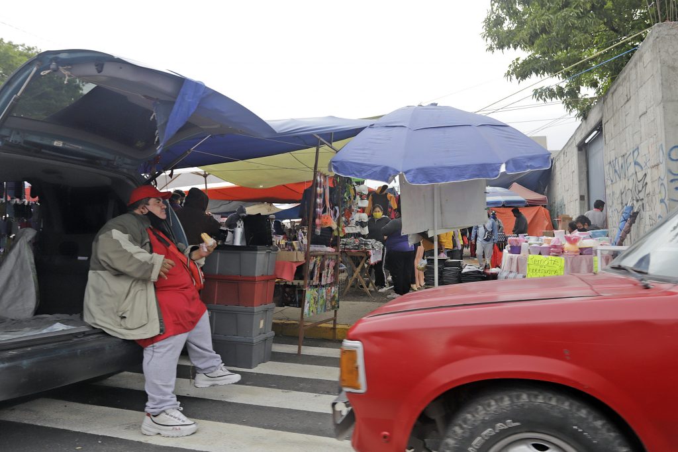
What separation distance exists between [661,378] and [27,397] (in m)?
4.99

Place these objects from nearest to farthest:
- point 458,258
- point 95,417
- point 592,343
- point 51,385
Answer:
point 592,343, point 51,385, point 95,417, point 458,258

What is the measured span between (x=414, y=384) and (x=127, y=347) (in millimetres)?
2741

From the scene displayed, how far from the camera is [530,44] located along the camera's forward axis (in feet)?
43.8

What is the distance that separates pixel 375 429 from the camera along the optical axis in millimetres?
2408

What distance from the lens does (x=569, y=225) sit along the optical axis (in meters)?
10.0

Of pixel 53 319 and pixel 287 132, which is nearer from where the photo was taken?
pixel 53 319

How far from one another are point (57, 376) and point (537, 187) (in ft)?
84.1

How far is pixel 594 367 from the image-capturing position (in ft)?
6.93

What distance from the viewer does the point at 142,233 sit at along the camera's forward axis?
438 centimetres

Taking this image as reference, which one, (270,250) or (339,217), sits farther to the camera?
(339,217)

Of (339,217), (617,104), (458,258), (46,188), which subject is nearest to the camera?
(46,188)

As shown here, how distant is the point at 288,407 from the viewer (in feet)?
14.8

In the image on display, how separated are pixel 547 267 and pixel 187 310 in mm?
4094

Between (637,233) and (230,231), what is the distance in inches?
274

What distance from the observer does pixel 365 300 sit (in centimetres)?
1027

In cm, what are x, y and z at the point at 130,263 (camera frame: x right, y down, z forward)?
(-164, 29, 406)

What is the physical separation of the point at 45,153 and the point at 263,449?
3.03 meters

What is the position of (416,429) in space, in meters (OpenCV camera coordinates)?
(0.37, 0.98, 2.49)

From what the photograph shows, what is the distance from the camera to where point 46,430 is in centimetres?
396

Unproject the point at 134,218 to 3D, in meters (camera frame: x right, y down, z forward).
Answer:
(-1.74, -0.07, 4.40)

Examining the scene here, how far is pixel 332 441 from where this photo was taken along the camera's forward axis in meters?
3.79
